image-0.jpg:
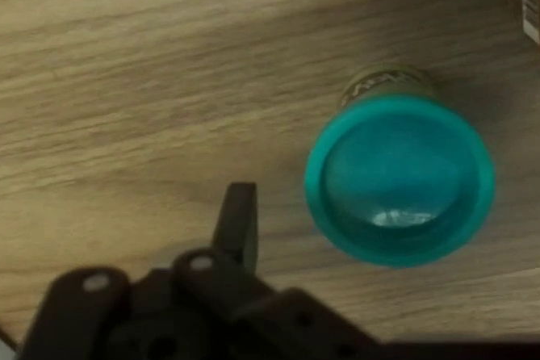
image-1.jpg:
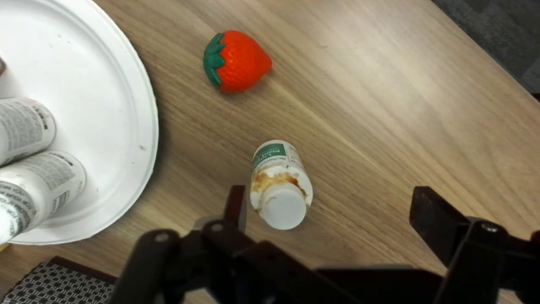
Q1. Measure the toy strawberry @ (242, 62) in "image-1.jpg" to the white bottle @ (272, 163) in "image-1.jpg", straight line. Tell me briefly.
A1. About 72 millimeters, straight-line.

